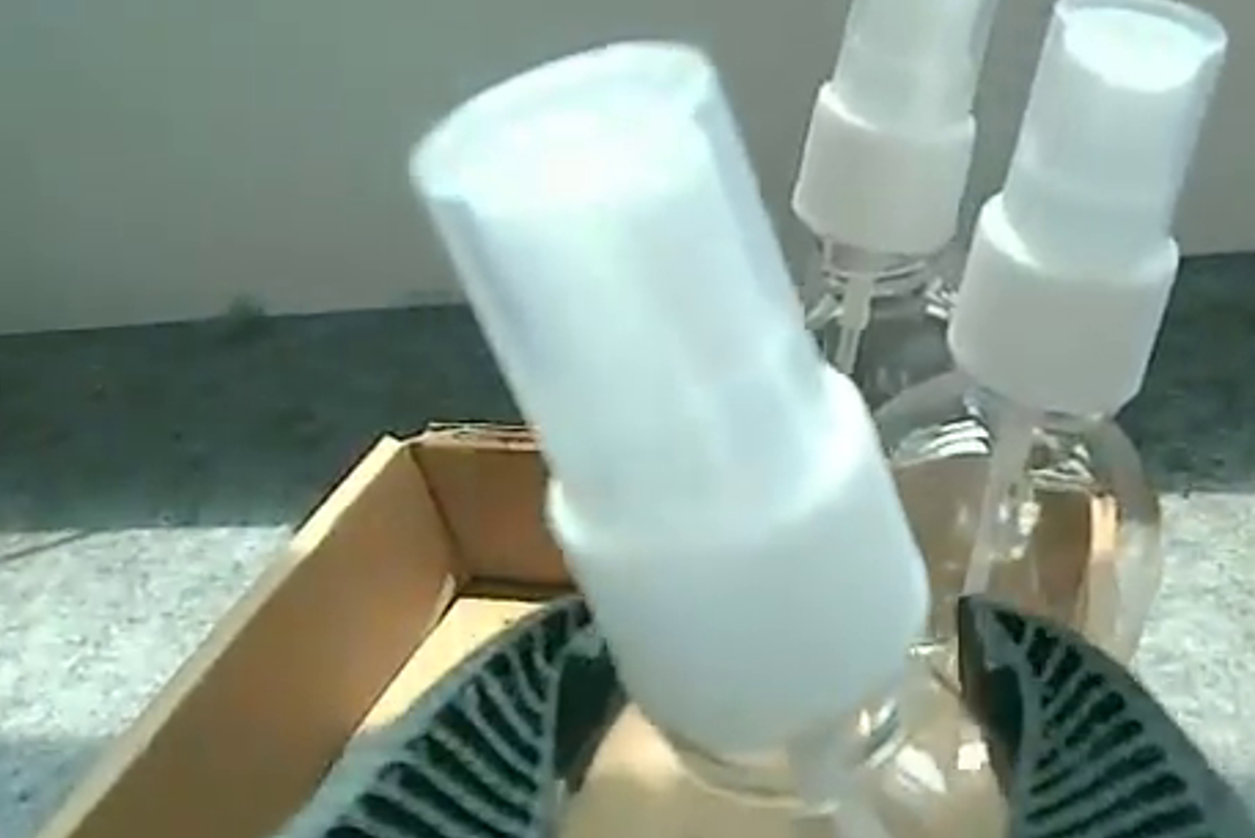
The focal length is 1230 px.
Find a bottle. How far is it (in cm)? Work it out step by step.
Location: (888, 133)
Opposite edges: (804, 139), (967, 162)
Size in pixels = √((967 − 804)² + (162 − 139)²) = 165 px
Actual size ≈ 2.2 cm
Distance = focal length × actual size / size in pixels = 1230 × 2.2 / 165 = 16.4 cm
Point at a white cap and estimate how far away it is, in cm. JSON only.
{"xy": [1072, 262], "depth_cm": 12.9}
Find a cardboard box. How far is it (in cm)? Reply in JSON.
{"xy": [427, 550], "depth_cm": 26.7}
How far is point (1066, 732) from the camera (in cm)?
9.9
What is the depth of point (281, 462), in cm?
33.6
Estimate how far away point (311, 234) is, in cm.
38.8
